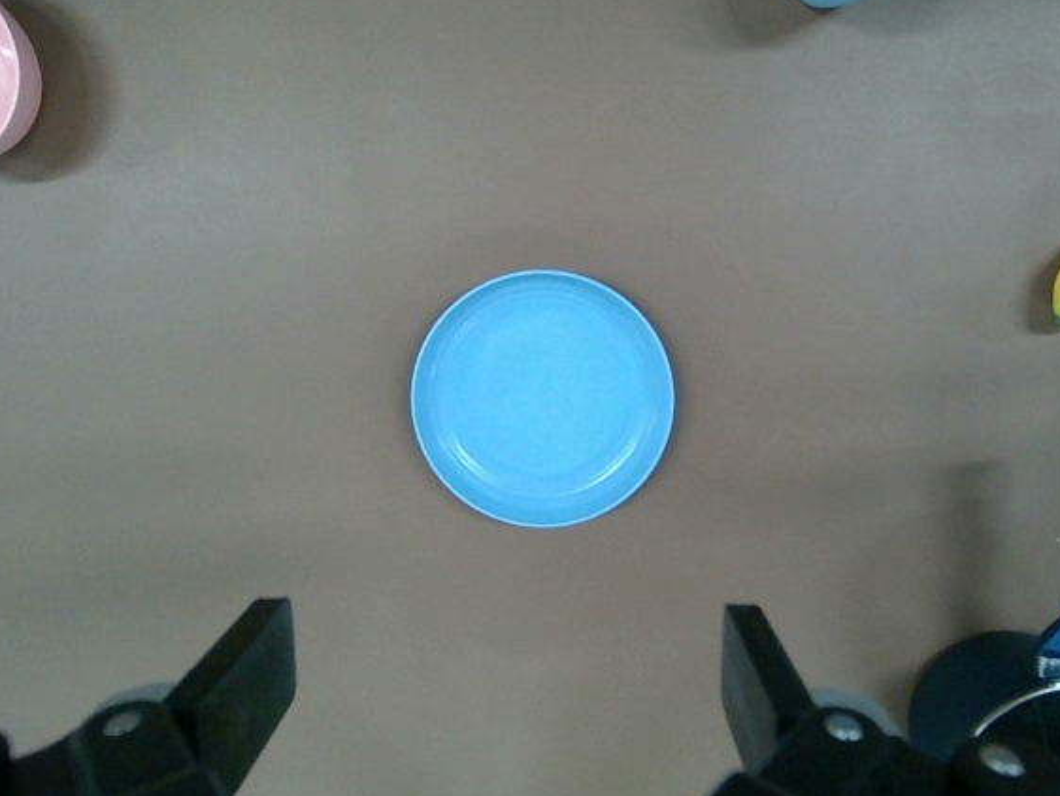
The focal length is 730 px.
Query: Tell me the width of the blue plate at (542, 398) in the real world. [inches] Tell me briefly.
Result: The real-world width of the blue plate at (542, 398) is close to 7.9 inches.
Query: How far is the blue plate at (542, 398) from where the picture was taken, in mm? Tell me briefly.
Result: The distance from the camera to the blue plate at (542, 398) is 563 millimeters.
